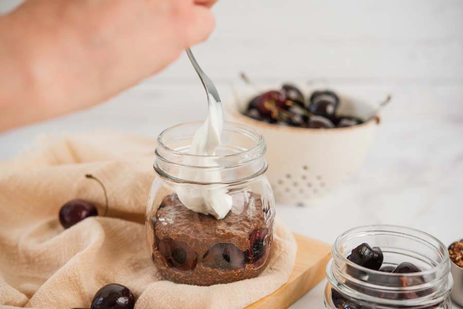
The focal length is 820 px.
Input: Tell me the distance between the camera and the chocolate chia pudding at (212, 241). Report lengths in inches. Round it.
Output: 19 in.
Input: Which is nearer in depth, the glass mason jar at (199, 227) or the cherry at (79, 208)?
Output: The glass mason jar.
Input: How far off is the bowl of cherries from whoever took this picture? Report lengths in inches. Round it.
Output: 24 in.
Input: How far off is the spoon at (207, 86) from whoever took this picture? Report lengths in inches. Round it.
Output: 19 in.
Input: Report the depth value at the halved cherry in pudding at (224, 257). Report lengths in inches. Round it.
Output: 19 in.
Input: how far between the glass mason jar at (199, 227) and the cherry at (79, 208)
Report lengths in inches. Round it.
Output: 5 in.
